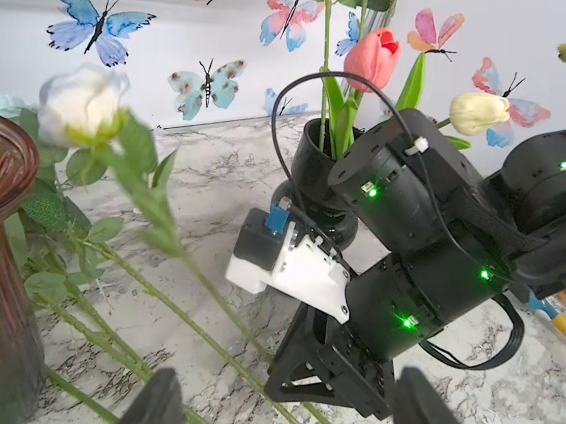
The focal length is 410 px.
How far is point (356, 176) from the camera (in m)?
0.231
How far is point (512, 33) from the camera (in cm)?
71.0
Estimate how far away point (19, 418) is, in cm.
28.6
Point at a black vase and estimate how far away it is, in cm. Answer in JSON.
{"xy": [305, 173], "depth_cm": 41.3}
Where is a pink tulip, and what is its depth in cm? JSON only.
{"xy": [374, 57], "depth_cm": 27.7}
